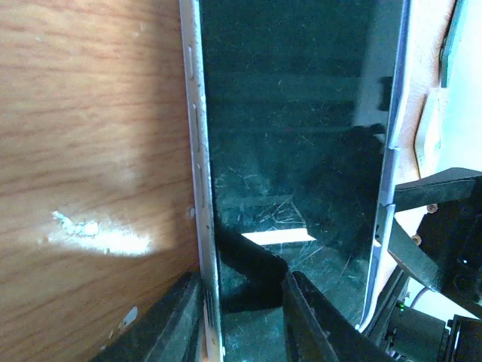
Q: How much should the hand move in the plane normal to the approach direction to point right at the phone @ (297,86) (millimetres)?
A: 15 mm to the right, 61 mm up
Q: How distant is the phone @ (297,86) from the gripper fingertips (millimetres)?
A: ~65 mm
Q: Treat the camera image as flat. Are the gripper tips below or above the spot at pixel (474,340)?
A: above
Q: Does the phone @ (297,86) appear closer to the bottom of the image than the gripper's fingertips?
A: no
